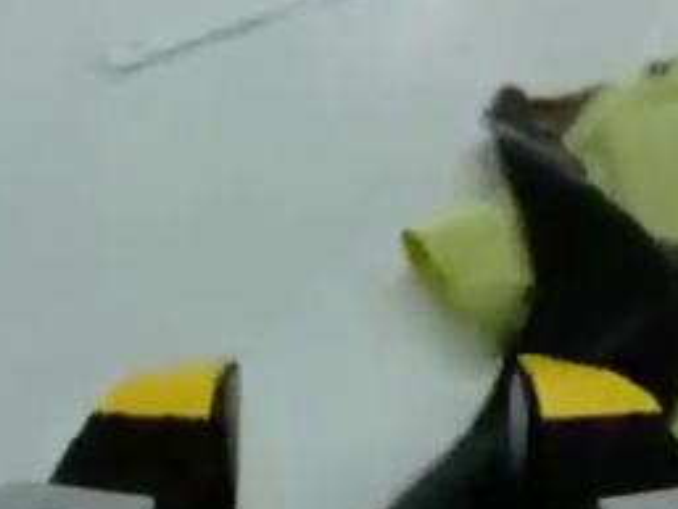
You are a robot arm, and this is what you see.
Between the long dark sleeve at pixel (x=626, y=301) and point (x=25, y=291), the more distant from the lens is point (x=25, y=291).
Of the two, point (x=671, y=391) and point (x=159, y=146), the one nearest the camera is point (x=671, y=391).
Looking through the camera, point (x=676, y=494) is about 68 mm away.
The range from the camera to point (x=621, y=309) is 182 mm.
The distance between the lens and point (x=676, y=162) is 221 mm.
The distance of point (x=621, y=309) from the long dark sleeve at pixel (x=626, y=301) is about 4 mm.
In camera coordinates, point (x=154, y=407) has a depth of 95 mm.
